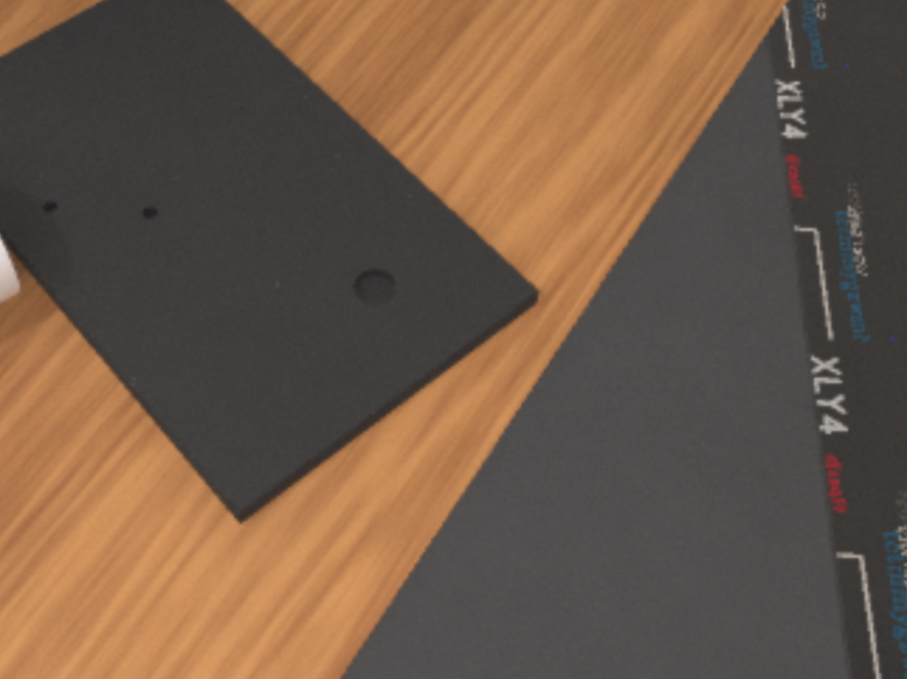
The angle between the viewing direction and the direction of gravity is 31°.
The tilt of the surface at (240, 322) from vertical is 90°.
